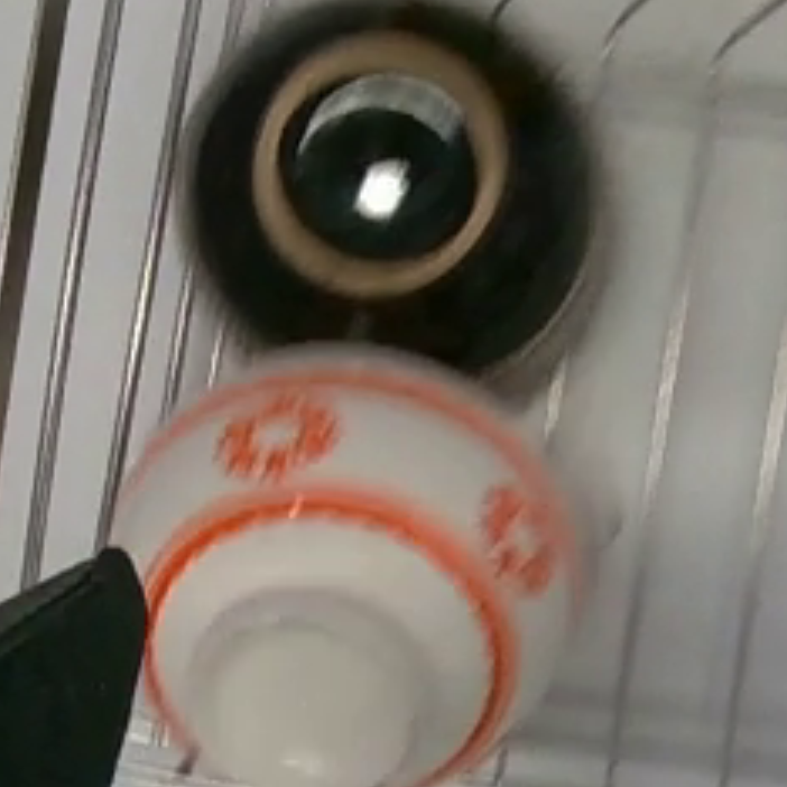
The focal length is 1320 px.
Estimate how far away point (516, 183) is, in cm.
29.8
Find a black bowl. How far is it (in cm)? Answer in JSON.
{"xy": [391, 166], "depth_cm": 28.7}
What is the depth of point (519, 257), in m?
0.303
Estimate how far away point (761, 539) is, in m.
0.376
